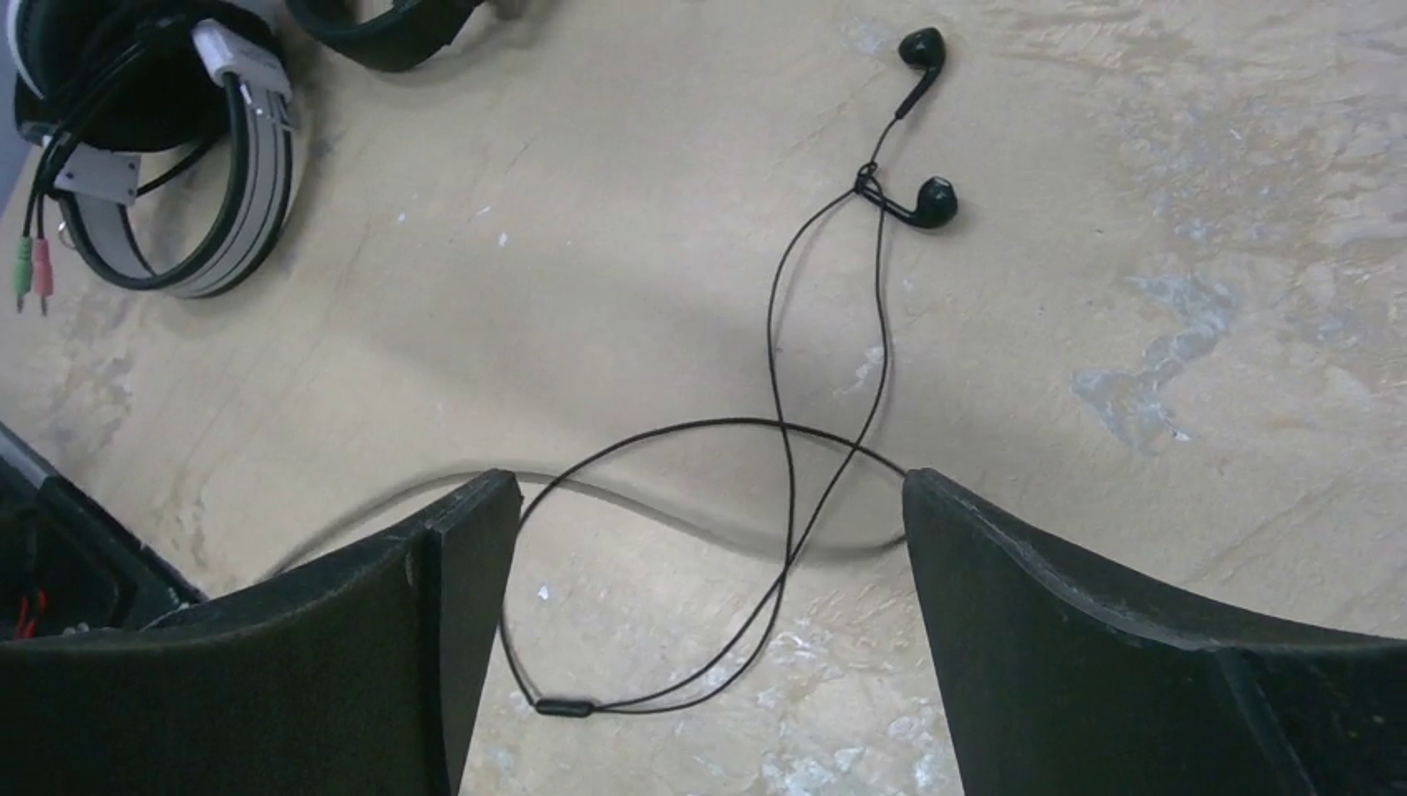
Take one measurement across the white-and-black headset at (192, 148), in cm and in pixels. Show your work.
Real size ≈ 13.6 cm
Endpoints: (45, 148), (291, 148)
Size in pixels = 291 − 45 = 246 px
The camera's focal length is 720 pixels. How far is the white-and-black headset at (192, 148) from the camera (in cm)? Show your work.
Depth = focal length × real size / size in pixels = 720 × 13.6 / 246 = 39.8 cm
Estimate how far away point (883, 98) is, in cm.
28.0
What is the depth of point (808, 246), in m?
0.282
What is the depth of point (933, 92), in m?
0.272
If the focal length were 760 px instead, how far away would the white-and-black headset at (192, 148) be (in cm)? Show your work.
Depth = focal length × real size / size in pixels = 760 × 13.6 / 246 = 42.0 cm
